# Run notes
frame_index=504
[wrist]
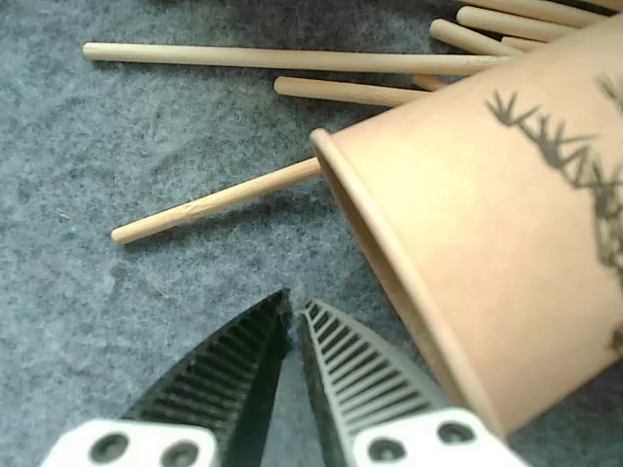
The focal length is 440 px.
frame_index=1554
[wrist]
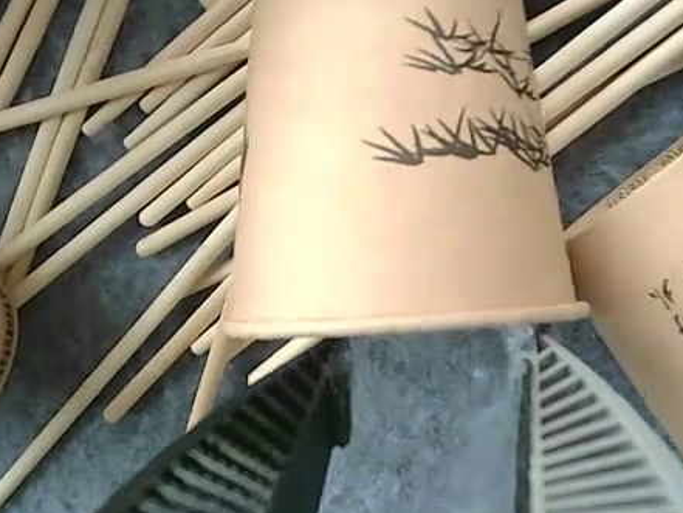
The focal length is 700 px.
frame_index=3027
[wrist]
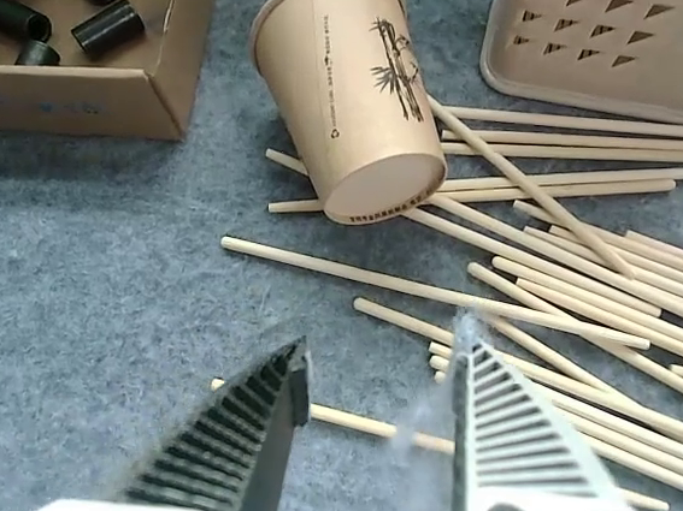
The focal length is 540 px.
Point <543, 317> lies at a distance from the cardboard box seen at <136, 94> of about 202 millimeters.
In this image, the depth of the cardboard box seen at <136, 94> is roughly 243 millimeters.
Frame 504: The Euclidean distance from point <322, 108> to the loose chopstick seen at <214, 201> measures 46 millimeters.
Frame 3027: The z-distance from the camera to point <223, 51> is 298 millimeters.
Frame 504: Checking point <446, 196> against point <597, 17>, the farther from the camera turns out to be point <597, 17>.
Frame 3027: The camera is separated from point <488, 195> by 254 millimeters.
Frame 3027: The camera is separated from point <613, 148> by 261 millimeters.
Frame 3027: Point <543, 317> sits 231 millimeters from the camera.
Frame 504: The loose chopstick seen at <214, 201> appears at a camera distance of 135 millimeters.
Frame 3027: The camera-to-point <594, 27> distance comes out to 233 millimeters.
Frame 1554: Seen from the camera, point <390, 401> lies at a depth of 205 millimeters.
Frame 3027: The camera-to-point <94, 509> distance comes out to 75 millimeters.
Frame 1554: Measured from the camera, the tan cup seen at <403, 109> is 116 millimeters away.
